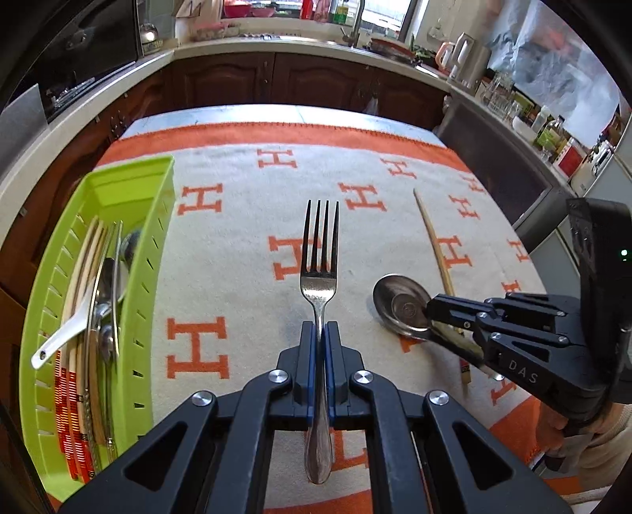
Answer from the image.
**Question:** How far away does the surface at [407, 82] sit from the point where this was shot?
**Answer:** 69.5 centimeters.

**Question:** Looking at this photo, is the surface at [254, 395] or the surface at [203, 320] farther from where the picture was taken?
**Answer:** The surface at [203, 320].

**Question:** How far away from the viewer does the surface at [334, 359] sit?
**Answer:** 8.9 centimeters.

